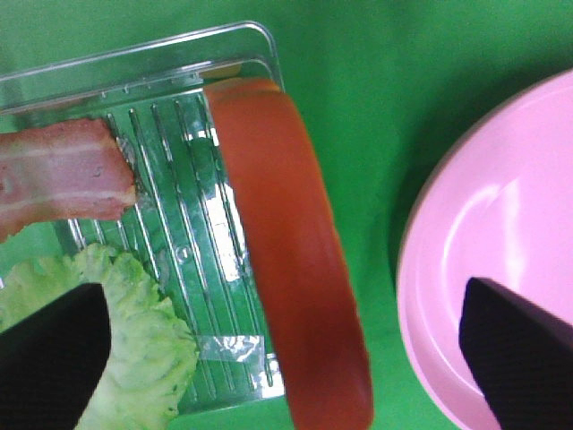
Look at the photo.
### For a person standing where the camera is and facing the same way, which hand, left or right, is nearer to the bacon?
Left.

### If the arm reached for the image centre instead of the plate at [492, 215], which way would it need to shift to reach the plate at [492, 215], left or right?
Right.

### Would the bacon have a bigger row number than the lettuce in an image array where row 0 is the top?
No.

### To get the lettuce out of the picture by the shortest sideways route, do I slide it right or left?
Left.

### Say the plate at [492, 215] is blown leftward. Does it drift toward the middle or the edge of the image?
The middle.

